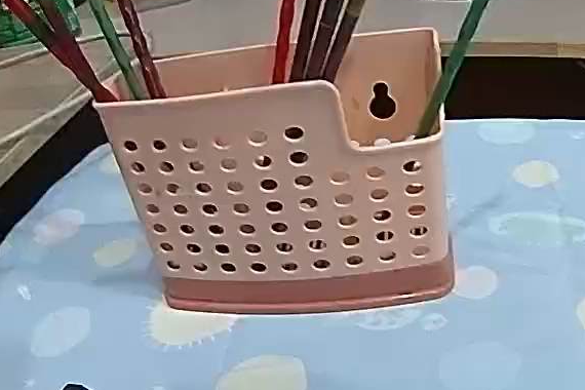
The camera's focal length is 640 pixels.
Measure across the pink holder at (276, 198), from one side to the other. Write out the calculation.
Physical size ≈ 15.8 cm
Edges: (264, 44), (292, 312)
Size in pixels = √((292 − 264)² + (312 − 44)²) = 269 px
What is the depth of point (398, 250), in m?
0.358
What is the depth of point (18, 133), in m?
0.487
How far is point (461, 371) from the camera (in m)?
0.325
